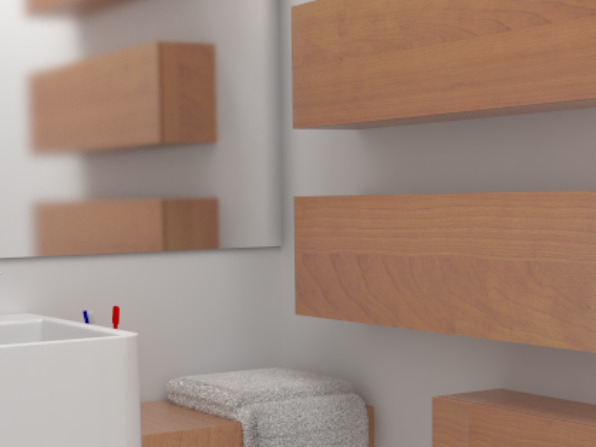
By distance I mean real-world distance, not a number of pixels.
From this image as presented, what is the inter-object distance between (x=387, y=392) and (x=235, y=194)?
23.3 inches

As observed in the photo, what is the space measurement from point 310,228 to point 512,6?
0.68 m

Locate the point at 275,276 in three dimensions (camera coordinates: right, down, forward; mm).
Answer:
(-54, 126, 2962)

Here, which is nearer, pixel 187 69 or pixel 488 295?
pixel 488 295

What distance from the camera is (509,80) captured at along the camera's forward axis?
2083 millimetres

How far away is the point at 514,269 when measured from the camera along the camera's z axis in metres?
2.08

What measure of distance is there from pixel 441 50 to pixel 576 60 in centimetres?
32

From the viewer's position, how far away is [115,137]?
2724 mm

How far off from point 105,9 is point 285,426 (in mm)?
961

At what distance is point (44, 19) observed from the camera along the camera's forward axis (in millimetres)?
2635

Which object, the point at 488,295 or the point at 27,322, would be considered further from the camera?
the point at 27,322

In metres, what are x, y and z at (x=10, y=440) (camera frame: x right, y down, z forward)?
(-0.47, 0.36, 2.03)

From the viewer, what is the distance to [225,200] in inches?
113

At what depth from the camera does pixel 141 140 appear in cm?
276

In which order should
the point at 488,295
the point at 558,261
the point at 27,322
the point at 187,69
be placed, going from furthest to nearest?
the point at 187,69
the point at 27,322
the point at 488,295
the point at 558,261

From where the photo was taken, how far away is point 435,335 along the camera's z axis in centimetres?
250

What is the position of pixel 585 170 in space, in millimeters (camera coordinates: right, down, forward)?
(482, -87, 2170)

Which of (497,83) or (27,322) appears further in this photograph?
(27,322)

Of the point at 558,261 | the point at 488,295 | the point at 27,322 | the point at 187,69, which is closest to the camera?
the point at 558,261

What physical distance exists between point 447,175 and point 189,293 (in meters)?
0.69

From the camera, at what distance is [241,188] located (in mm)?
2898

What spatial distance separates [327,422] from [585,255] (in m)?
0.80

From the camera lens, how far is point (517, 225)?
207cm
